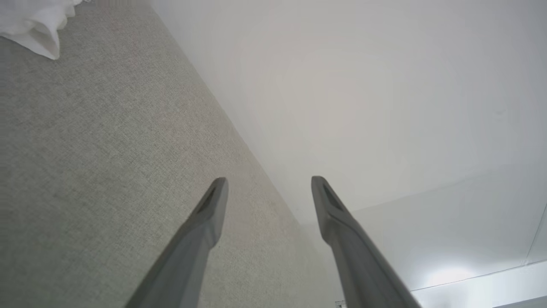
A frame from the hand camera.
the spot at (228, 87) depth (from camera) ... 52.7cm
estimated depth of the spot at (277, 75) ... 49.7cm
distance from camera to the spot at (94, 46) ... 18.7cm
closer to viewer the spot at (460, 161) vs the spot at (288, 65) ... the spot at (288, 65)
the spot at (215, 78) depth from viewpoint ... 51.9cm
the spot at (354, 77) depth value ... 48.1cm
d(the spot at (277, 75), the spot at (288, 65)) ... 3.5cm
